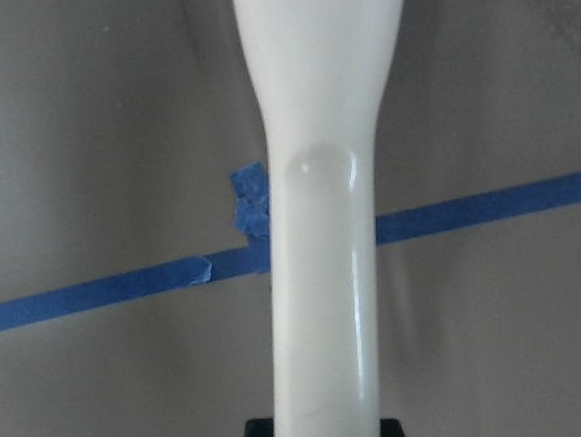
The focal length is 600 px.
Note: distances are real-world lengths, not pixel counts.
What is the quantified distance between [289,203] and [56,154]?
9.4 cm

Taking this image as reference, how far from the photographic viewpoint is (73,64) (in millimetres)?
183

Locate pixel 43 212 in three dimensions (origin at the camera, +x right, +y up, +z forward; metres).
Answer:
(-0.081, 0.002, 0.196)

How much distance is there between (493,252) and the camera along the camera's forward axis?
0.658ft

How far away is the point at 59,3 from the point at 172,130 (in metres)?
0.05

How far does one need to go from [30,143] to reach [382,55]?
11.6 cm

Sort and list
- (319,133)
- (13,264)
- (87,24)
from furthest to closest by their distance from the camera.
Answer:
(13,264)
(87,24)
(319,133)

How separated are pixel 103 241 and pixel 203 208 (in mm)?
36

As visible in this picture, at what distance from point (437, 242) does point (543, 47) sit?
6.6 cm

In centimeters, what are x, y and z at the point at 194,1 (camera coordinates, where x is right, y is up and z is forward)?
(-2.8, 6.3, 17.8)

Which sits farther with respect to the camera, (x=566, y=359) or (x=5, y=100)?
(x=566, y=359)

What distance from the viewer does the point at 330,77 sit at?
13.2cm

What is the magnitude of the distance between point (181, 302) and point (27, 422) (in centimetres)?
7.7

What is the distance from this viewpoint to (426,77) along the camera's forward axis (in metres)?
0.18

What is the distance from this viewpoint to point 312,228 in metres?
0.13

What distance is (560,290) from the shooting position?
204 mm

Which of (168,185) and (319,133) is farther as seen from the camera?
(168,185)

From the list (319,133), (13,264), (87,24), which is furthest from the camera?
(13,264)

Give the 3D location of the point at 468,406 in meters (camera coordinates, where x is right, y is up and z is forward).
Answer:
(0.064, -0.068, 0.217)

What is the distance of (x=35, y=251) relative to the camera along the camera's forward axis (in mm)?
200

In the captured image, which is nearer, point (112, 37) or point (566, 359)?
point (112, 37)

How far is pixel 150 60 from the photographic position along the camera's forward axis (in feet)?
0.60

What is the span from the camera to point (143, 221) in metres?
0.20
